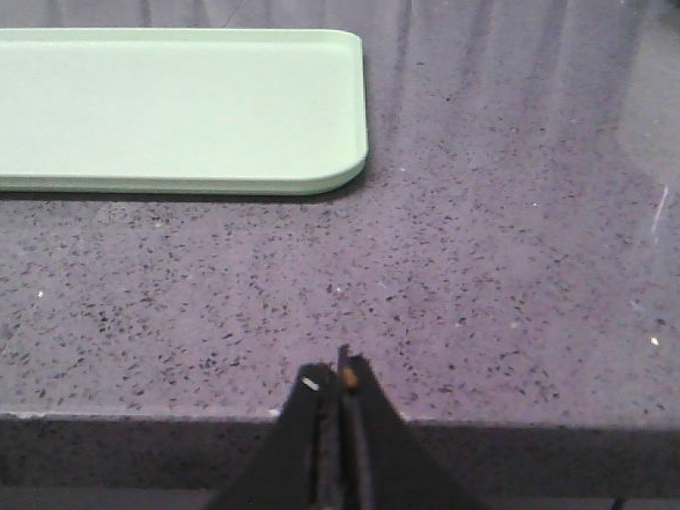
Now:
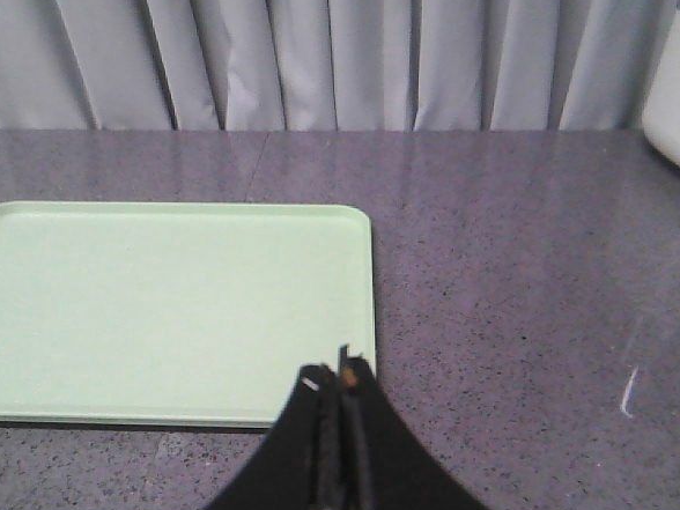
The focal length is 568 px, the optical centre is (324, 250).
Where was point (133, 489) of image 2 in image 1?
[62, 246]
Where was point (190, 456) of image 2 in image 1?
[137, 219]
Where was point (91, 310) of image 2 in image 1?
[29, 107]
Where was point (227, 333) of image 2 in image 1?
[189, 125]
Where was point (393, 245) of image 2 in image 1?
[388, 65]
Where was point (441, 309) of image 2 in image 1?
[443, 110]
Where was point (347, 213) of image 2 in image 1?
[337, 38]
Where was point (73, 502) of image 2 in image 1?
out of view
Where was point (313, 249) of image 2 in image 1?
[295, 66]
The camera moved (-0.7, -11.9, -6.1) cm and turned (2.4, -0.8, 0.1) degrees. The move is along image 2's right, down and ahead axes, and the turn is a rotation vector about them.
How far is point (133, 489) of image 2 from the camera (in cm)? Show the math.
Same point in image 1: (62, 246)
Lens distortion: small
Corrected for the turn = (62, 246) rotated by (-2.4, 0.8, -0.1) degrees = (71, 270)
Disparity in y = 270 - 489 = -219 px
Pixels from centre = 270 - 250 = 20 px
Depth = (focal length * move down - pixels from centre * move ahead) / disparity = (568 * (-11.9) - 20 * (-6.1)) / (-219) = (-6759.2 - (-122)) / (-219) = -6637.2 / (-219) = 30.3 cm
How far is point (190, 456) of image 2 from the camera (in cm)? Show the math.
Same point in image 1: (137, 219)
Lens distortion: small
Corrected for the turn = (137, 219) rotated by (-2.4, 0.8, -0.1) degrees = (146, 243)
Disparity in y = 243 - 456 = -213 px
Pixels from centre = 243 - 250 = -7 px
Depth = (focal length * move down - pixels from centre * move ahead) / disparity = (568 * (-11.9) - (-7) * (-6.1)) / (-213) = (-6759.2 - 42.7) / (-213) = -6801.9 / (-213) = 31.9 cm
